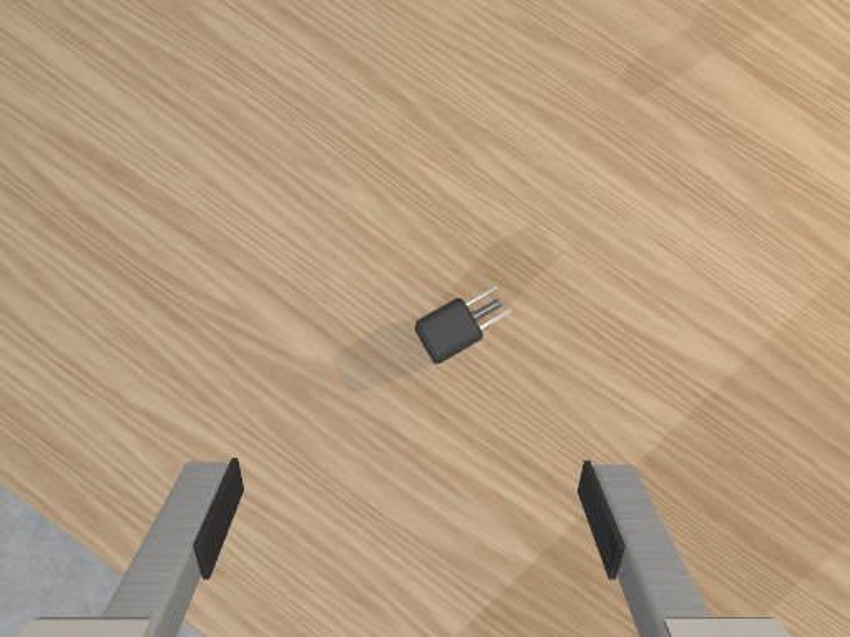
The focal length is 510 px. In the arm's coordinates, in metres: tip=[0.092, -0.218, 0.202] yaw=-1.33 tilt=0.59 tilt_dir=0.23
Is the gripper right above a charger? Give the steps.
Charger: pixel (454, 327)
Where the gripper would land: (410, 424)
Offset right in the image ~ 0.019 m
Offset up in the image ~ 0.047 m
Image right, in the arm's axes = (cos(yaw), sin(yaw)) = (cos(-1.33), sin(-1.33)) = (0.238, -0.971)
Image up, in the arm's axes = (-sin(yaw), cos(yaw)) = (0.971, 0.238)
Move = offset right * image right + offset up * image up = 0.019 * (0.238, -0.971) + 0.047 * (0.971, 0.238) = (0.050, -0.007) m
New position = tip + move = (0.092, -0.218) + (0.050, -0.007) = (0.142, -0.225) m
Length of the move = sqrt(0.050**2 + (-0.007)**2) = 0.050 m
Lined up (within 0.02 m)? 0.050 >= 0.02, so no
